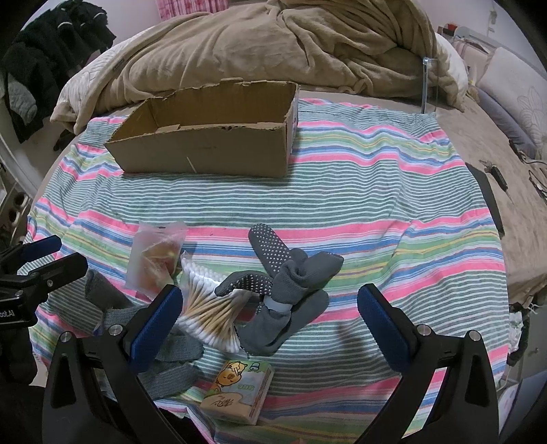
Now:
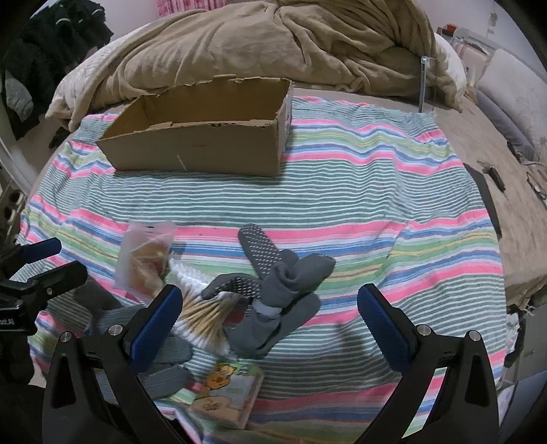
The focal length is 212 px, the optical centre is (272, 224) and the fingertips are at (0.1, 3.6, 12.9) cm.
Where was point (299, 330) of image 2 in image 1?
[309, 326]
